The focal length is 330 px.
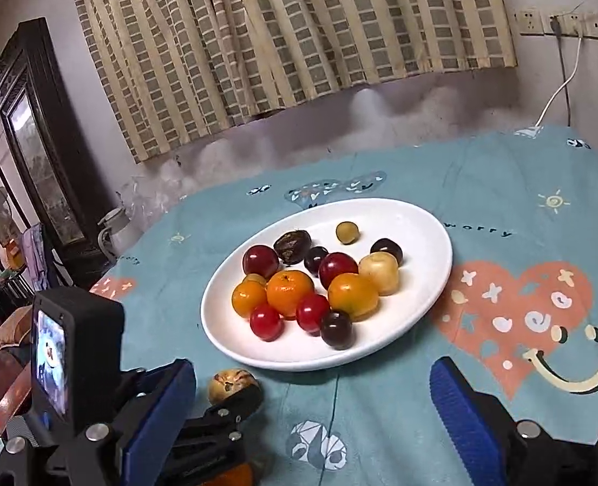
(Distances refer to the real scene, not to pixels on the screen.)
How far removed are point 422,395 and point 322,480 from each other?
0.090 m

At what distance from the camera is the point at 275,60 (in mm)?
843

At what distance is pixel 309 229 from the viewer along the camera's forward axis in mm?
425

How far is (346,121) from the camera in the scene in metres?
1.058

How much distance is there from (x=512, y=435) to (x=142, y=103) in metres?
1.355

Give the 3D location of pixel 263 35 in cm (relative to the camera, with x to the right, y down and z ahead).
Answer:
(-10.6, -58.5, 80.3)

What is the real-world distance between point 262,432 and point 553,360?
219mm

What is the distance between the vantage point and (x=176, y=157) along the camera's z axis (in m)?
1.334

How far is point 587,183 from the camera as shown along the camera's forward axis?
11.88 inches

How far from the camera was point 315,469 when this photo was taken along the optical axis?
0.180 metres

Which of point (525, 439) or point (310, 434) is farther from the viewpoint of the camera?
point (310, 434)

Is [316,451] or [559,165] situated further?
[559,165]

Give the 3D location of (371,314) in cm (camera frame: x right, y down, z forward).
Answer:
(6.3, 6.2, 28.1)

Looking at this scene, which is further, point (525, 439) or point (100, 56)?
point (100, 56)

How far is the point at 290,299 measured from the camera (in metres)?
0.295

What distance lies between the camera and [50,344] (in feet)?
0.416

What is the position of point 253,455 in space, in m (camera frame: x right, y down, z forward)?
(-0.035, 0.152, 0.203)

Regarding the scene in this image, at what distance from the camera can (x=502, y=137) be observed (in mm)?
500

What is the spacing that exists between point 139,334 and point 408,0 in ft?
3.344

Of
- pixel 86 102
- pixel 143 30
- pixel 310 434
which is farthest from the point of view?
pixel 86 102

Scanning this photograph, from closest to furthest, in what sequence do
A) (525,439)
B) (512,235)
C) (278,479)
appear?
(525,439) → (278,479) → (512,235)

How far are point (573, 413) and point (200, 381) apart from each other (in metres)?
0.309

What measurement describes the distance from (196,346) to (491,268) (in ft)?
1.000
